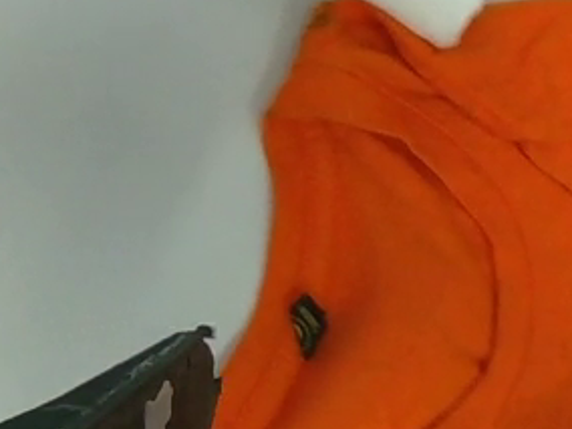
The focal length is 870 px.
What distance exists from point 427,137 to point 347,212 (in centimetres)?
4.1

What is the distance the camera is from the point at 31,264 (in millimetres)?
284

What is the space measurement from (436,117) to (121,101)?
0.107 meters

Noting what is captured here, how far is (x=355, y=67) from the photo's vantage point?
1.004 feet

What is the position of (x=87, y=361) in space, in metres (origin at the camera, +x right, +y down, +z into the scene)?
(-0.059, 0.046, 0.285)

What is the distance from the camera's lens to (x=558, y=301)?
0.319m

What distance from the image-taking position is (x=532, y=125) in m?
0.321

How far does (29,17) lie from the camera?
0.957ft

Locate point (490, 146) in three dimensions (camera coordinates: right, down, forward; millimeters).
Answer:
(76, -26, 317)

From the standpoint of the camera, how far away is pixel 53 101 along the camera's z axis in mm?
291

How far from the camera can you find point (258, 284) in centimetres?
29.8

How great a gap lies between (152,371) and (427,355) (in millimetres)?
189

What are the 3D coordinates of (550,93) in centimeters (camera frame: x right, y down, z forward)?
(10.2, -4.7, 32.5)

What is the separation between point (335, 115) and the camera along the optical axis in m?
0.306

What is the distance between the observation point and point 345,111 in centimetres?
30.6

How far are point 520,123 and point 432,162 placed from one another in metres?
0.039
